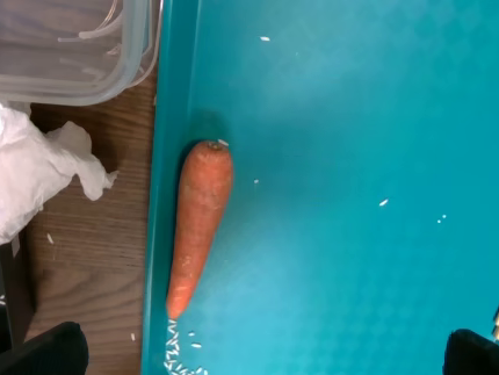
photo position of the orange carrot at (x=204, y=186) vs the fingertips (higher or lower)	higher
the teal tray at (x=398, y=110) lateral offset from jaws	right by 3.2 in
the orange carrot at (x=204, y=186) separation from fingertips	5.0 in
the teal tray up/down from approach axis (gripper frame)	up by 1.0 in
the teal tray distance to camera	9.1 in
